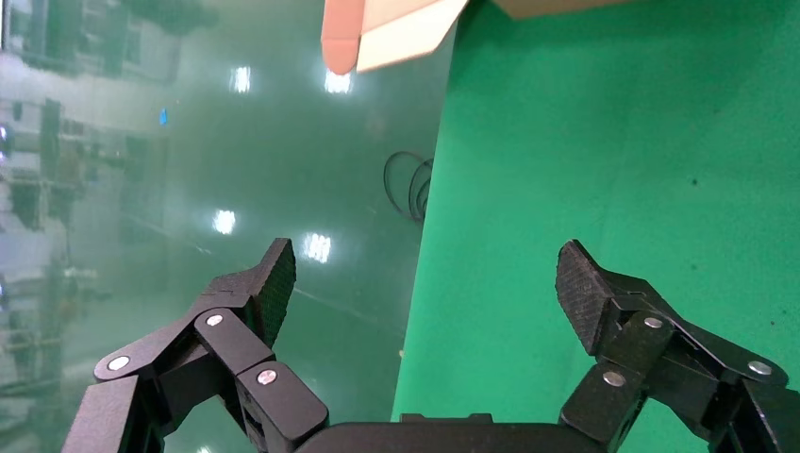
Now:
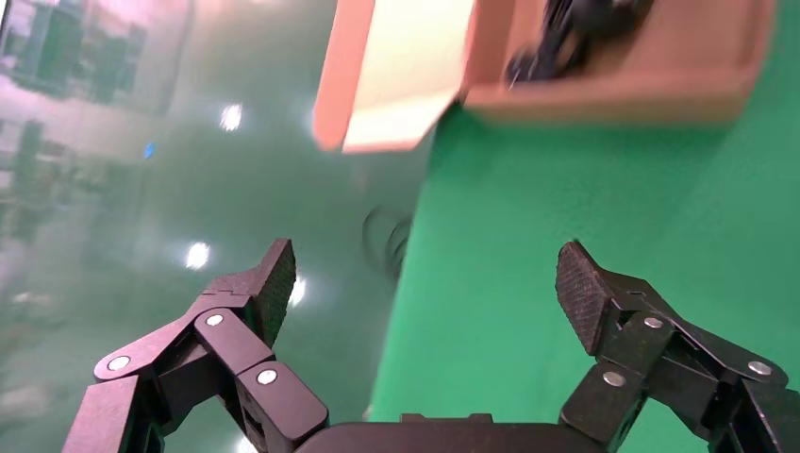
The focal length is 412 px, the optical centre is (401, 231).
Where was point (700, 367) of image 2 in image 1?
on the gripper
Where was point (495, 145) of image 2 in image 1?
[523, 47]
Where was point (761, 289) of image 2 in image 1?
out of view
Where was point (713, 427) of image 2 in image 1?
on the gripper
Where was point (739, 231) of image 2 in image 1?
out of view
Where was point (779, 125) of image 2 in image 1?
out of view
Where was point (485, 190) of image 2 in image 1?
[513, 99]
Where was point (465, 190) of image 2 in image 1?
[491, 102]
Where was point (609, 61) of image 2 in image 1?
out of view
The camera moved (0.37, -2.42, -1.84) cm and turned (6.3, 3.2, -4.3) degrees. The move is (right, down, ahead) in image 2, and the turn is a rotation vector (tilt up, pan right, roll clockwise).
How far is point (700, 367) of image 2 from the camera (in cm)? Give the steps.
In image 1: it moves with the camera, so can't triangulate
Depth by eye: about 9.7 cm
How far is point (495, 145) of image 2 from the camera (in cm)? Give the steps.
In image 1: (523, 47)
Lens distortion: small
Without the rotation = (523, 47) rotated by (-6.3, -3.2, 4.3) degrees = (505, 109)
Parallax in y = 109 - 145 = -36 px
Pixels from centre = 109 - 231 = -122 px
Depth = (focal length * move down - pixels from centre * move ahead) / parallax = (412 * (-2.42) - (-122) * (-1.84)) / (-36) = (-997.04 - 224.48) / (-36) = -1221.52 / (-36) = 33.9 cm
